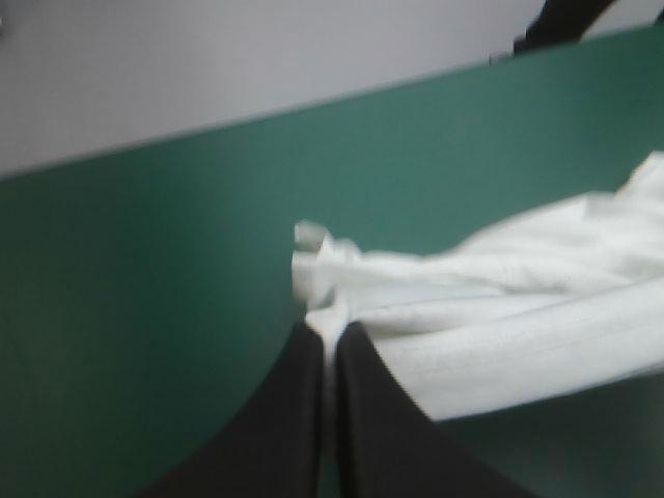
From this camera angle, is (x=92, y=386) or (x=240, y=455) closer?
(x=240, y=455)

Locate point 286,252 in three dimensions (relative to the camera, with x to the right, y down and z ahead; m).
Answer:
(-0.043, 0.030, 0.530)

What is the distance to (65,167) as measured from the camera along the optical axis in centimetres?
58.3

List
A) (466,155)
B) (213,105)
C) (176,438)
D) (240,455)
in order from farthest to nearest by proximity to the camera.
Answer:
(213,105) > (466,155) > (176,438) > (240,455)

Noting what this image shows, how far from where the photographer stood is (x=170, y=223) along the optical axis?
0.546 meters

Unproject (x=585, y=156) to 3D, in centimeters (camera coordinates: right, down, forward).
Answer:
(29.8, -7.8, 60.0)

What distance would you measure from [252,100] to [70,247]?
1239 millimetres

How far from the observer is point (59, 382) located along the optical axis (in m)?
0.463

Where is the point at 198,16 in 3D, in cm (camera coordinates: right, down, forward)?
(-47.6, -76.5, 190.4)

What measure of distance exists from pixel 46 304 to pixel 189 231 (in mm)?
149

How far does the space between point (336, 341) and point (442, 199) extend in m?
0.479

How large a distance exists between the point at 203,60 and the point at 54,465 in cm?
157.2

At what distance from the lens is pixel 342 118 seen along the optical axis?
0.625 metres

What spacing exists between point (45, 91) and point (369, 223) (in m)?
1.585

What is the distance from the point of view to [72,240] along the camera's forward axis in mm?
535

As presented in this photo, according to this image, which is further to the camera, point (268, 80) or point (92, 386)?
point (268, 80)

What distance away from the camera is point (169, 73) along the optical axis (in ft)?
5.775

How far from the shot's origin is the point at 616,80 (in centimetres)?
66.3

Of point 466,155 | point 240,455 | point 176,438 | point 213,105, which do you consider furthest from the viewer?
point 213,105

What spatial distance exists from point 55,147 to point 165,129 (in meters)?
0.333

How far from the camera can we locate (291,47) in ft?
5.950

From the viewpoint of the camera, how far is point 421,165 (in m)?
0.589

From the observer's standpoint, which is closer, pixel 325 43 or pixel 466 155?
pixel 466 155
